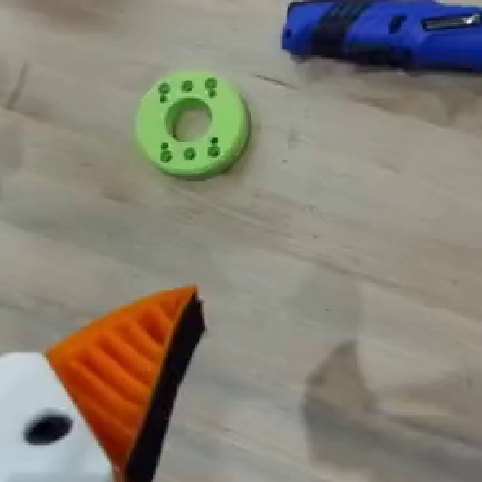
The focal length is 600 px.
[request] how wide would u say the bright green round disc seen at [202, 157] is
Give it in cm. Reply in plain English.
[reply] A grasp on the bright green round disc seen at [202, 157] requires a jaw opening of about 9.1 centimeters.
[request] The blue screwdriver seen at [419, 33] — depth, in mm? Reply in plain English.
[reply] Relative to the camera, the blue screwdriver seen at [419, 33] sits at a depth of 444 millimeters.
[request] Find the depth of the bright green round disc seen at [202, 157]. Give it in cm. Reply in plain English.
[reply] The distance between the lens and the bright green round disc seen at [202, 157] is 46.7 centimeters.
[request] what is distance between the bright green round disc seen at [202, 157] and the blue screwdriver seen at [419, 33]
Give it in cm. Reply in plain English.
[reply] The distance from the bright green round disc seen at [202, 157] to the blue screwdriver seen at [419, 33] is 18.9 centimeters.
